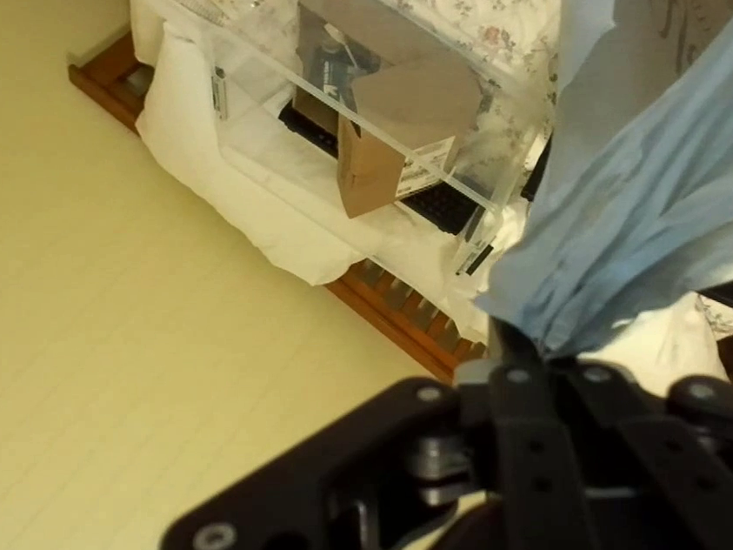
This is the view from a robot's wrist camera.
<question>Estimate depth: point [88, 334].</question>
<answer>Estimated at 60.3in.</answer>
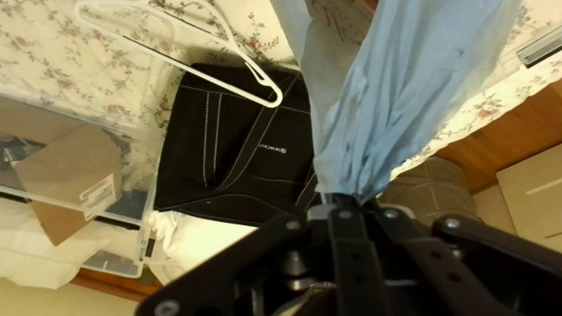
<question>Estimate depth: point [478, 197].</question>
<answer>Estimated at 83.5in.</answer>
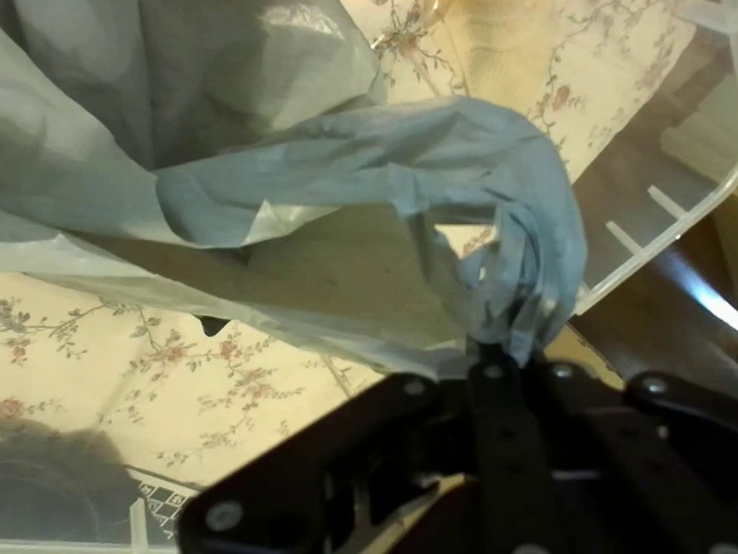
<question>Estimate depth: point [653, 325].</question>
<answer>Estimated at 104.0in.</answer>
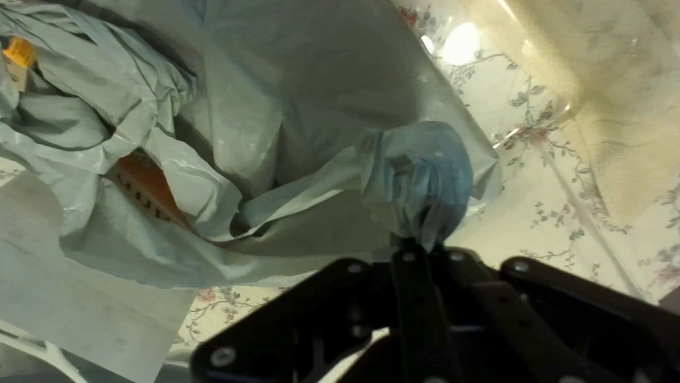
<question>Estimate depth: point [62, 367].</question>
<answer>Estimated at 17.0in.</answer>
